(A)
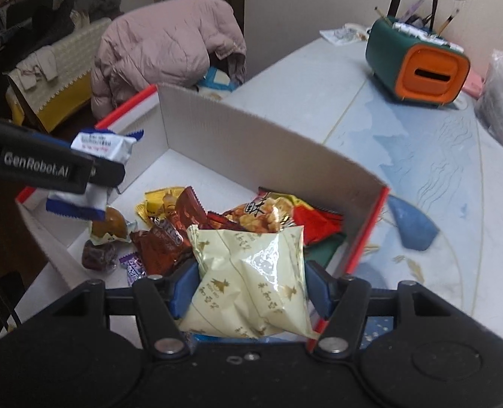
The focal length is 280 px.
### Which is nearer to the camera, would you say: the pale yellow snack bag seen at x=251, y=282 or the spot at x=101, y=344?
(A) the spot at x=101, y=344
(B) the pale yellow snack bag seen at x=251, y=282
(A) the spot at x=101, y=344

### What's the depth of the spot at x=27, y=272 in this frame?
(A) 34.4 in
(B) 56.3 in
(A) 34.4 in

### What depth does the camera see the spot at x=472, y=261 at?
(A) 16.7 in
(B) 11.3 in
(B) 11.3 in

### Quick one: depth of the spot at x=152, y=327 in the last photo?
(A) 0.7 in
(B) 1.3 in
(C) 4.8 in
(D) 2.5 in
(D) 2.5 in

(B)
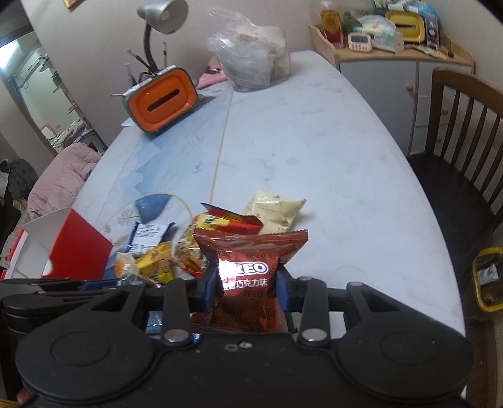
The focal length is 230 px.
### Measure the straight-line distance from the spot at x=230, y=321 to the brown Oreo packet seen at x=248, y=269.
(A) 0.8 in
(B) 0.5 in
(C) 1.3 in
(C) 1.3 in

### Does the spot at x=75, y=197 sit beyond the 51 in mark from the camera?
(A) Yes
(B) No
(B) No

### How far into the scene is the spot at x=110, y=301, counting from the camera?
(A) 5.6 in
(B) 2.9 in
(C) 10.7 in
(B) 2.9 in

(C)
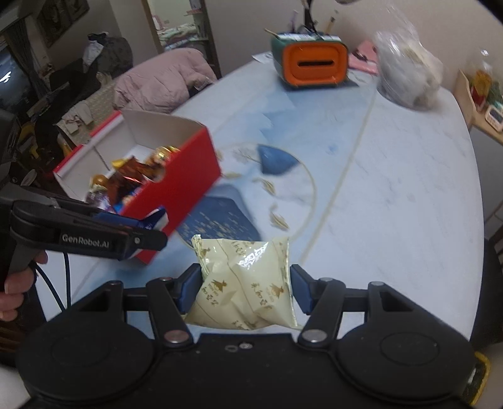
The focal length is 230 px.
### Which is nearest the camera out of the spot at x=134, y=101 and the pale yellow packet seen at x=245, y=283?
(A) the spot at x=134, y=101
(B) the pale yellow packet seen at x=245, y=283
(B) the pale yellow packet seen at x=245, y=283

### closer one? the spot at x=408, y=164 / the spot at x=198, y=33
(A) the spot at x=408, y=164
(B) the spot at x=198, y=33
(A) the spot at x=408, y=164

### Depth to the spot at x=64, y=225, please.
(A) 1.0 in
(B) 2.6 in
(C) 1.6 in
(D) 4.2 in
(D) 4.2 in

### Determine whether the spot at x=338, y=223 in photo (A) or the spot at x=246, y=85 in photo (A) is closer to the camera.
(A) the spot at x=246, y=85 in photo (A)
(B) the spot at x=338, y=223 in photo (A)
(B) the spot at x=338, y=223 in photo (A)

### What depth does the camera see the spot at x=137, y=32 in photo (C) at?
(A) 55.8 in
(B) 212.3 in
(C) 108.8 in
(A) 55.8 in

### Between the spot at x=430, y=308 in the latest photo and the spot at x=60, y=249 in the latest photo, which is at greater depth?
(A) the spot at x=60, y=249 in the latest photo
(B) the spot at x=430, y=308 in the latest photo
(B) the spot at x=430, y=308 in the latest photo

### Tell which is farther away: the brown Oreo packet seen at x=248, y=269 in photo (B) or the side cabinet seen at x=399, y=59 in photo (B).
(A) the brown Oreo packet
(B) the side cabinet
(B) the side cabinet

